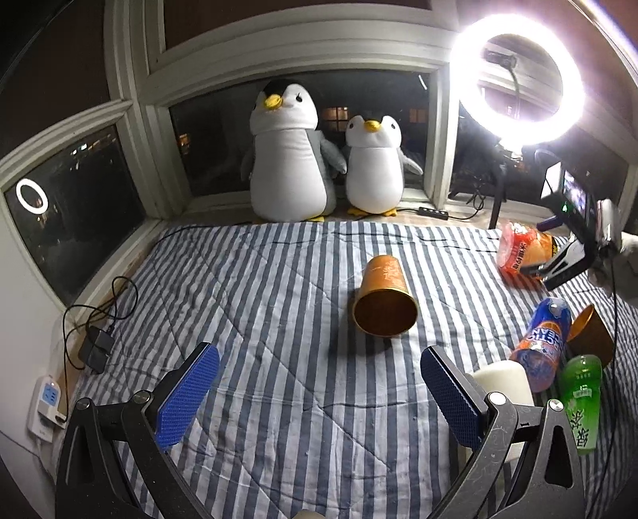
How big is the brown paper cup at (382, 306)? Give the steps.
Actual size ≈ 9.1 cm
Endpoints: (366, 267), (394, 335)
Apparent size = √((394 − 366)² + (335 − 267)²) = 74 px
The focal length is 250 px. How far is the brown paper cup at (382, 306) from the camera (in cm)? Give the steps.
Depth = focal length × actual size ÷ apparent size = 250 × 9.1 ÷ 74 = 30.7 cm
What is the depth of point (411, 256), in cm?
38.7
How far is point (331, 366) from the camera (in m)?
0.263
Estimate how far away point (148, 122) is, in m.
0.432
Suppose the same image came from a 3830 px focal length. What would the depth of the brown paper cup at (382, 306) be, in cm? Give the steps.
Depth = focal length × actual size ÷ apparent size = 3830 × 9.1 ÷ 74 = 471.0 cm
